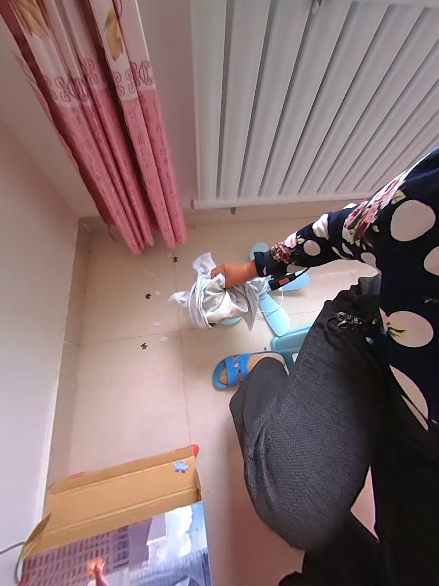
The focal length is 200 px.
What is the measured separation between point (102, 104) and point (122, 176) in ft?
0.466

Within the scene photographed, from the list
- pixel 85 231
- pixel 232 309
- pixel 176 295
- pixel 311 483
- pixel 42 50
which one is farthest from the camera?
pixel 85 231

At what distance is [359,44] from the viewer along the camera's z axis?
0.447 m

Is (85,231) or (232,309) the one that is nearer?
(232,309)

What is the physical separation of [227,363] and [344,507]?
473mm

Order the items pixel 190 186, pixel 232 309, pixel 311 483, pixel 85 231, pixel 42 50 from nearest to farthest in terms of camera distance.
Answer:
pixel 311 483 < pixel 42 50 < pixel 232 309 < pixel 190 186 < pixel 85 231

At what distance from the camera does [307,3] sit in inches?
14.49

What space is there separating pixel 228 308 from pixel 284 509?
1.208ft

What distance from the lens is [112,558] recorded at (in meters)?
0.291

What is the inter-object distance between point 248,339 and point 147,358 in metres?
0.370

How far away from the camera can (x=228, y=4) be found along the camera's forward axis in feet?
1.179

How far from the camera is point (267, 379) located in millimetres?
423

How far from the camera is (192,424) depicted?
2.066ft

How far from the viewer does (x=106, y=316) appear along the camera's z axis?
0.746m

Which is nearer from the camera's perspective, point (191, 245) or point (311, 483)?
point (311, 483)

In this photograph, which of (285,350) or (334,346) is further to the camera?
(285,350)

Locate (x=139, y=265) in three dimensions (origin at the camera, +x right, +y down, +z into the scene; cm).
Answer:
(-33.0, -11.4, 82.2)

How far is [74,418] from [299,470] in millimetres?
661

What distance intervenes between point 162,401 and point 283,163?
1012 mm

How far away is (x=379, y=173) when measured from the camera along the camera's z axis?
774 millimetres

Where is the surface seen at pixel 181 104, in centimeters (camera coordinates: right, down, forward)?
(-9.6, -47.2, 49.8)

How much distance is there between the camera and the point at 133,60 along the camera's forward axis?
338mm

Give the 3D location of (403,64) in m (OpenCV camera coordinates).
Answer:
(0.448, -0.557, 0.485)
